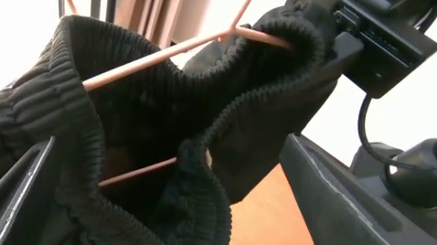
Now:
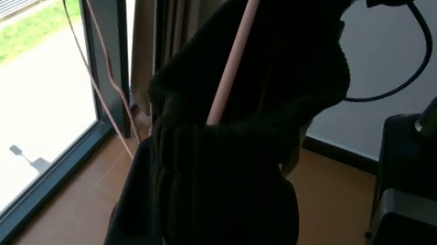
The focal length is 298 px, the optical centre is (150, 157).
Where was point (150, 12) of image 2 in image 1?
out of view
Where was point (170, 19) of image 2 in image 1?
out of view
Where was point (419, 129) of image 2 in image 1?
[392, 171]
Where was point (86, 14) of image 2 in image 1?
out of view
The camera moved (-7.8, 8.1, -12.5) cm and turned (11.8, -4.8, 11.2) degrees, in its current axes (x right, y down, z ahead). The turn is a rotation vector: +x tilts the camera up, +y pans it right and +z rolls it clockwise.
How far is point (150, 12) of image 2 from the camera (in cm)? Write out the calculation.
Match in image 1: out of view, so can't triangulate
Depth ≈ 157.3 cm
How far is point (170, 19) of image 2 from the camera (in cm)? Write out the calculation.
Match in image 1: out of view, so can't triangulate
Depth ≈ 161.9 cm
